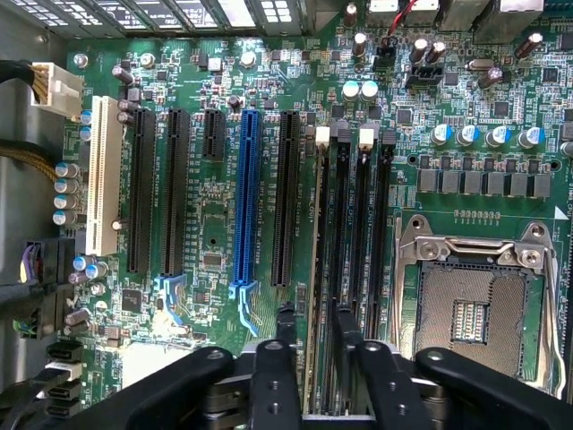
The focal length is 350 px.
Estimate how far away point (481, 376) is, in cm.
9.2
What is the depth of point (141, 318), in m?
0.203
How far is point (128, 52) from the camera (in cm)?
20.0
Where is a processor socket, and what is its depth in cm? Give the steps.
Pixel: (480, 309)
Edge pixels: (392, 300), (555, 309)
Size in the image = √((555 − 392)² + (309 − 300)²) = 163 px
Real size ≈ 7.6 cm
Depth = focal length × real size / size in the image = 350 × 7.6 / 163 = 16.3 cm
